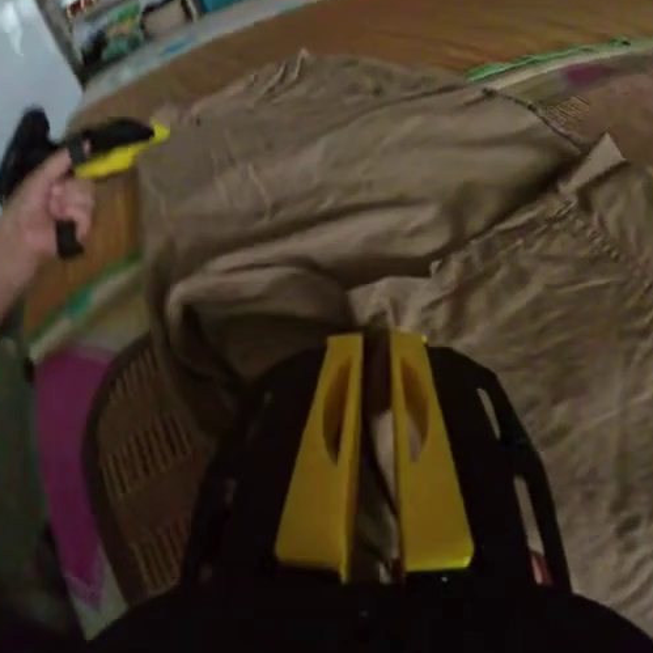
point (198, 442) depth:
216 mm
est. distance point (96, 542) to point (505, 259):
323 mm
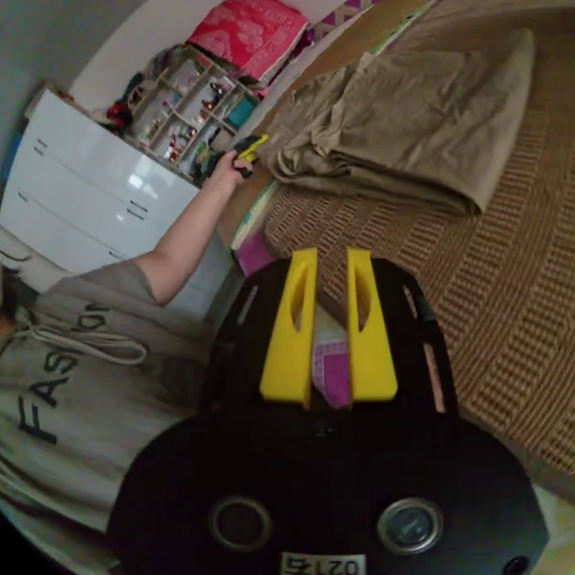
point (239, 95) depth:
2085 mm
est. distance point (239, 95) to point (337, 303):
2831 mm
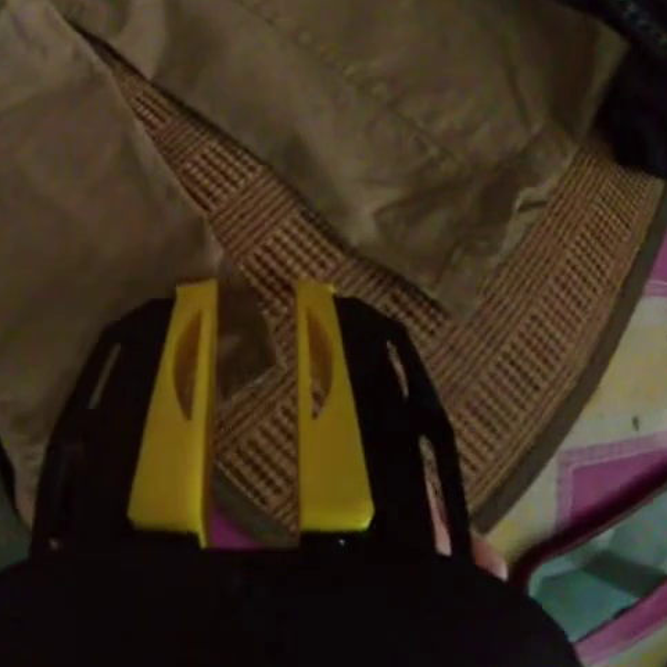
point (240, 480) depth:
183 mm
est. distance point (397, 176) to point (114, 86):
176 mm
